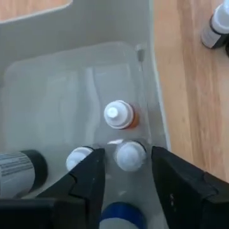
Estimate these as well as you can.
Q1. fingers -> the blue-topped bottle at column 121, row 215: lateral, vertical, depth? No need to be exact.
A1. Should be 0 centimeters to the left, 5 centimeters down and 1 centimeter forward.

